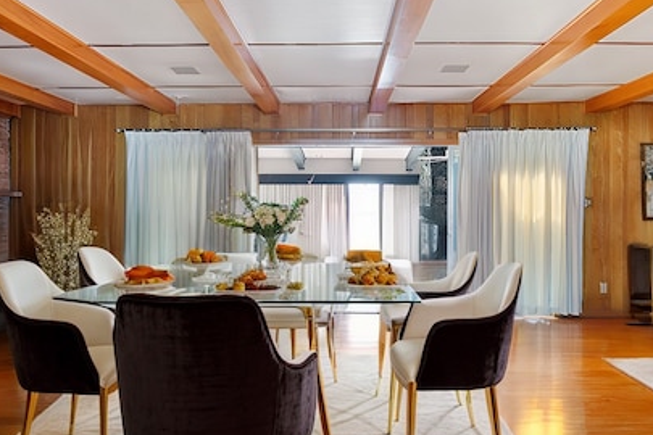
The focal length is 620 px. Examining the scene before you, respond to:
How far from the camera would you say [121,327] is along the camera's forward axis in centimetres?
180

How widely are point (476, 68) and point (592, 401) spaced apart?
2.53 metres

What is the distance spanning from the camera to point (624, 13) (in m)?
3.15

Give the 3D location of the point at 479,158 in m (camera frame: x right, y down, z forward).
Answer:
(1.56, -0.60, 6.29)

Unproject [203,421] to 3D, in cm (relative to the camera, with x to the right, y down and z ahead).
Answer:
(-36, 59, 180)

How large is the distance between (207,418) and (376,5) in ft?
7.63

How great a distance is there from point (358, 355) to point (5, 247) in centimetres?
387

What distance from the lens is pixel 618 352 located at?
487cm

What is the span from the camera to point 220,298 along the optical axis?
170 cm

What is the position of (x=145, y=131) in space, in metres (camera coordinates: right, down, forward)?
(-1.83, -0.88, 6.21)

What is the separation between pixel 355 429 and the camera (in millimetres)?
3165

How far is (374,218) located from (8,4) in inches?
362

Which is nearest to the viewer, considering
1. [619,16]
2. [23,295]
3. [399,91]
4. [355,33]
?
[23,295]

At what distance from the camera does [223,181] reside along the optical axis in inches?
245

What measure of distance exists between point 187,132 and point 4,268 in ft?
12.4

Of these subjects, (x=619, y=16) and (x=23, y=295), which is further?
(x=619, y=16)

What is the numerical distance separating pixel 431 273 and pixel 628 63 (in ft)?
18.0

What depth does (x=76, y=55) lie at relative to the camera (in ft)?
13.1

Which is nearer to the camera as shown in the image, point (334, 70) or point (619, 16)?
point (619, 16)

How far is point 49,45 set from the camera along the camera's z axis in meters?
3.66

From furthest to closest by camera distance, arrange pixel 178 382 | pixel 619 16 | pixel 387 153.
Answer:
pixel 387 153 → pixel 619 16 → pixel 178 382

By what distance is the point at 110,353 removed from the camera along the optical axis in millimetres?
2640

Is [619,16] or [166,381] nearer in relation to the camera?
[166,381]
